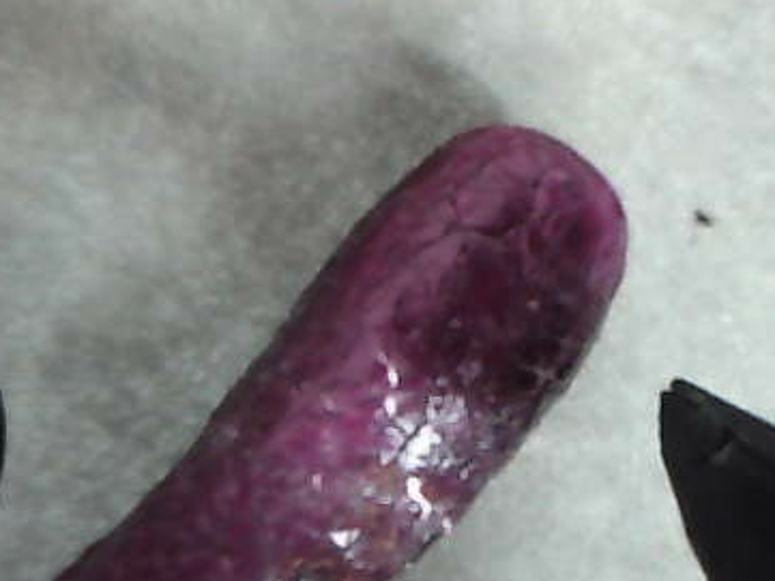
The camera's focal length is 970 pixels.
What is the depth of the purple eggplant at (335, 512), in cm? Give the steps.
True size: about 3.5 cm
Edge pixels: (217, 411), (401, 569)
Size in the image = sqrt((401 - 217)^2 + (569 - 411)^2) = 243 px
Distance = focal length * true size / size in the image = 970 * 3.5 / 243 = 14.0 cm
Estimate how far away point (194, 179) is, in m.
0.168
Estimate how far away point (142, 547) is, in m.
0.142
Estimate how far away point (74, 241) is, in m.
0.168
